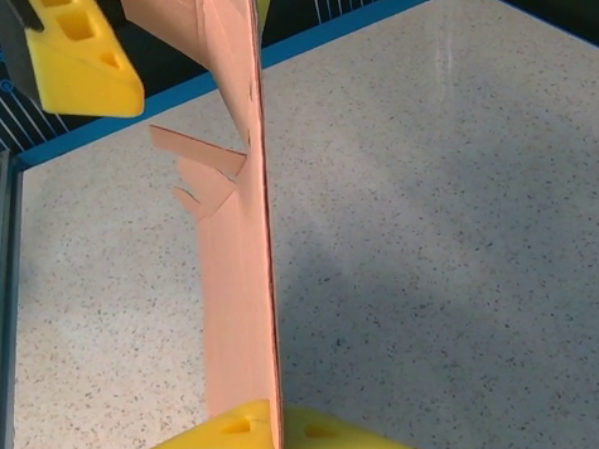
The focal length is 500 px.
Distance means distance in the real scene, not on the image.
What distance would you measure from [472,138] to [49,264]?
0.47 metres

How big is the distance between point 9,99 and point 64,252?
30.1 centimetres

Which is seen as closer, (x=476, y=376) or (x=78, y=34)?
(x=78, y=34)

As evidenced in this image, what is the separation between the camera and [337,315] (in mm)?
410

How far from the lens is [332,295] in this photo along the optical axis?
425 mm

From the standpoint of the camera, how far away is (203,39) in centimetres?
22.0

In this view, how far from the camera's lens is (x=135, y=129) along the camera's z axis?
0.69 metres

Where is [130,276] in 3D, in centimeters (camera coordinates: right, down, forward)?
(-17.1, 5.3, 49.0)

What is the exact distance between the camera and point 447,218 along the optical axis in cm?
45.7

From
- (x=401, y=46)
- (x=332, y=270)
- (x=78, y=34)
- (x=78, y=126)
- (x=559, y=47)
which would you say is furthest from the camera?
(x=78, y=126)

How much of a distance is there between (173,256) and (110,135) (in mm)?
287

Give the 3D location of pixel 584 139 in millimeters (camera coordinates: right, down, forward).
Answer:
(274, -81, 489)

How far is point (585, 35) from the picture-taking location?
2.048ft

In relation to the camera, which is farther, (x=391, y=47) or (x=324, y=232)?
(x=391, y=47)

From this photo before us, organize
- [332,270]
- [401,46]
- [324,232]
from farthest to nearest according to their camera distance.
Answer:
1. [401,46]
2. [324,232]
3. [332,270]

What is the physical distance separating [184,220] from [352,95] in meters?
0.26

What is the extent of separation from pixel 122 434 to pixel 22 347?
0.524 ft

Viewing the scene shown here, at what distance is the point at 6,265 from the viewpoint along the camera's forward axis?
0.55 metres

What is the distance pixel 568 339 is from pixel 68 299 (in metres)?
0.45

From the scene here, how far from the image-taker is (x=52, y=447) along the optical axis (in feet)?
1.24

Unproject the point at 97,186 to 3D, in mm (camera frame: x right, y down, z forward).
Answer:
(-255, -48, 613)

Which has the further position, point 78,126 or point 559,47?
point 78,126

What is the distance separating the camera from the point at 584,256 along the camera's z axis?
1.312 feet
